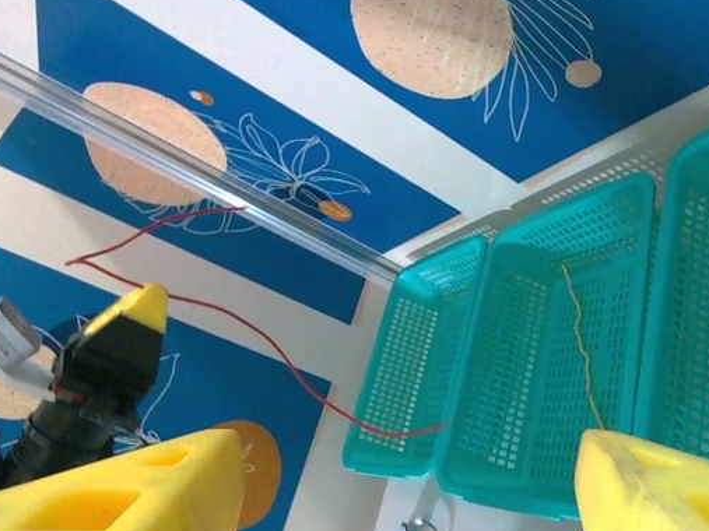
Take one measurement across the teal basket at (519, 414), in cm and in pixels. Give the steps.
Real span ~ 34.7 cm
Edge pixels: (520, 510), (584, 193)
Apparent span = sqrt((584 - 520)**2 + (510 - 193)**2) = 323 px
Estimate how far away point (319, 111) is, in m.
0.715
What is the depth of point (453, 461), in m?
0.640
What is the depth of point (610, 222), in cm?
64.2
